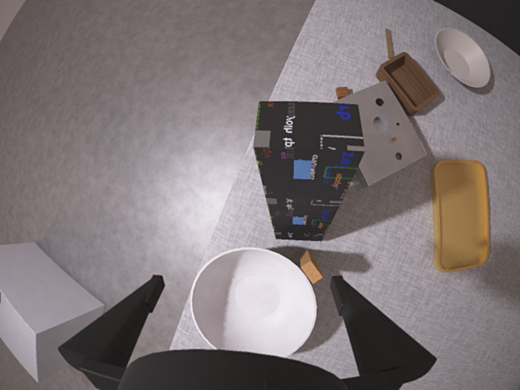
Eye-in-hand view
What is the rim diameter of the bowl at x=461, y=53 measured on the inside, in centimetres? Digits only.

13.7

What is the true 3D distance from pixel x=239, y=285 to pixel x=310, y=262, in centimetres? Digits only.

16.1

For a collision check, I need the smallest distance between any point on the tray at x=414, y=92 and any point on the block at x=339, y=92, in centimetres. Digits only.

6.9

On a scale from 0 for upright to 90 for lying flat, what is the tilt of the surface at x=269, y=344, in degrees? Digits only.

33

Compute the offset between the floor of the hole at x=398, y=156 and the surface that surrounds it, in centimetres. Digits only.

1.0

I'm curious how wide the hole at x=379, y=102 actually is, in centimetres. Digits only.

1.5

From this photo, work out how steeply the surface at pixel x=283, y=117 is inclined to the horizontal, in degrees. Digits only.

19

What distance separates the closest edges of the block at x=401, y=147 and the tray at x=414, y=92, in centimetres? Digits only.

1.1

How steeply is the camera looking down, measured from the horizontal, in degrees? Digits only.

81

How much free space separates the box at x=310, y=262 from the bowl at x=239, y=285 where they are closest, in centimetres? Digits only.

0.5

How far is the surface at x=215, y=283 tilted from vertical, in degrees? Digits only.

42

